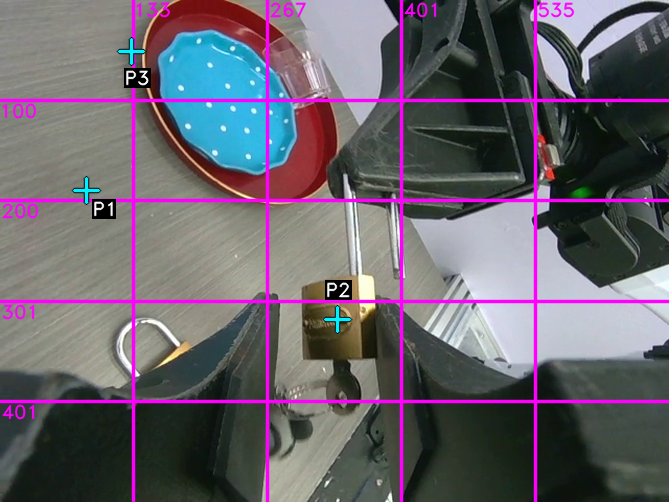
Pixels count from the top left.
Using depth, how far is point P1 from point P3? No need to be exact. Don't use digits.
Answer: Nineteen centimetres
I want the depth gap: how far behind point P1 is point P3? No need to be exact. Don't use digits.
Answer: Seven centimetres
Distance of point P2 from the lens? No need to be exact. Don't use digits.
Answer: Thirteen centimetres
